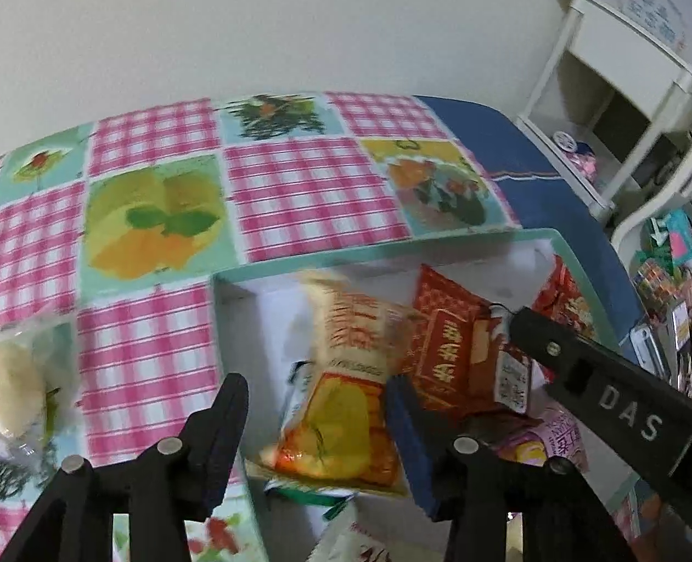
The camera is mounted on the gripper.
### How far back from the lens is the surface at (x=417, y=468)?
7.6 cm

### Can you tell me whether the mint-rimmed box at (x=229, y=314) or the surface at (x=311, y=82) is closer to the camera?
the mint-rimmed box at (x=229, y=314)

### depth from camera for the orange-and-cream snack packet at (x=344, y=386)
11.8 cm

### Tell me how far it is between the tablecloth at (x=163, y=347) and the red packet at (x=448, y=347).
17.2 cm

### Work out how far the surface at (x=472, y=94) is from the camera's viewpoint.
43.2 cm

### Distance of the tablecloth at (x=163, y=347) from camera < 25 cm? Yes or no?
yes

